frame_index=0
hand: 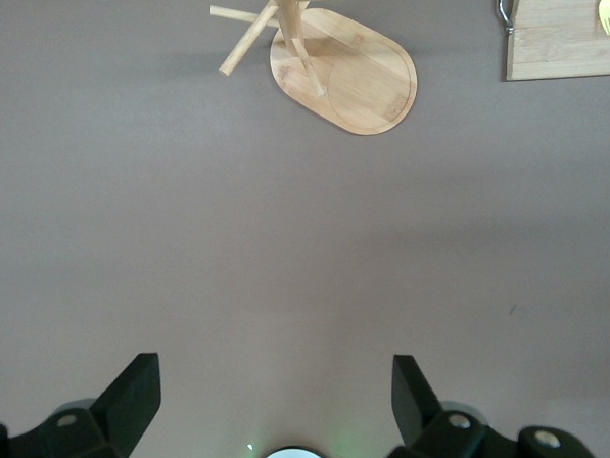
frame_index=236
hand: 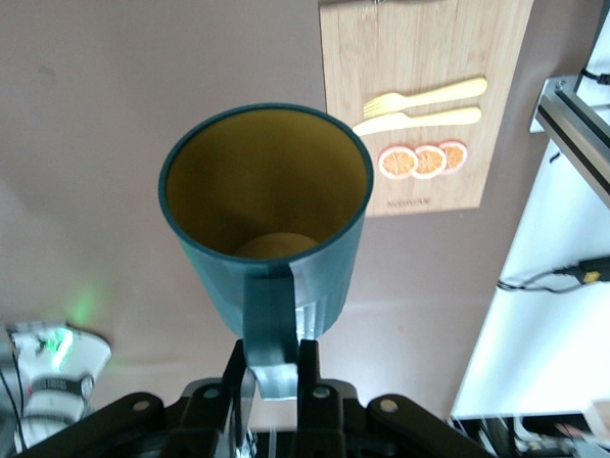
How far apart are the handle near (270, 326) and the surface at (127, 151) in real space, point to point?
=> roughly 559 millimetres
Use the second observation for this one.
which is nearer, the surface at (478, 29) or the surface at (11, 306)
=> the surface at (478, 29)
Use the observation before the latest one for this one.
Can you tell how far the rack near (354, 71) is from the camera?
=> roughly 565 millimetres
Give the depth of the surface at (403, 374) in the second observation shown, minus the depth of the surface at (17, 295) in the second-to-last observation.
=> 483 millimetres
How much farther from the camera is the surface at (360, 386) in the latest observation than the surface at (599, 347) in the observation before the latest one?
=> 530 millimetres
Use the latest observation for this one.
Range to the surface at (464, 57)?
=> roughly 486 millimetres
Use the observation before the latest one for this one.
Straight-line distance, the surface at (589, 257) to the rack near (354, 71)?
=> roughly 474 millimetres
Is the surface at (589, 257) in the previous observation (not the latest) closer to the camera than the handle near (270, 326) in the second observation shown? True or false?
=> false
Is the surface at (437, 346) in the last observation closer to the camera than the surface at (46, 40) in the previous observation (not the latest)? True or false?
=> false
